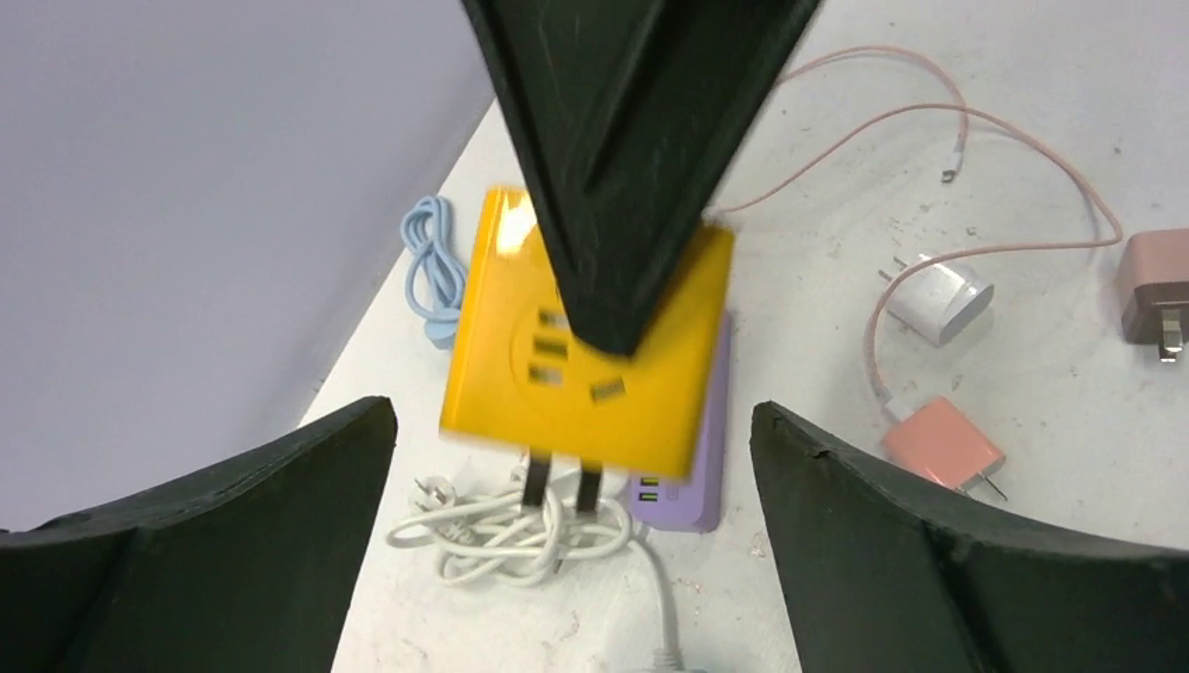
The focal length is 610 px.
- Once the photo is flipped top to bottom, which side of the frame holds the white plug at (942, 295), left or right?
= right
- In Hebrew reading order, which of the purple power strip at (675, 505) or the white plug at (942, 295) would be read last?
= the purple power strip
